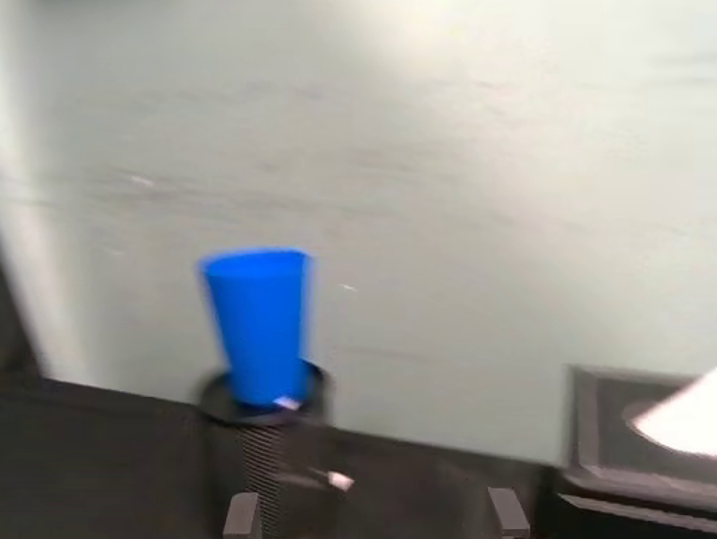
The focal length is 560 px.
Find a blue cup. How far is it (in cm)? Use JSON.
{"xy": [256, 286], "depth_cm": 29.0}
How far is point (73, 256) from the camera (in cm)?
93.2
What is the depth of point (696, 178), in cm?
52.9
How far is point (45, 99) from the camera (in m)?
0.834
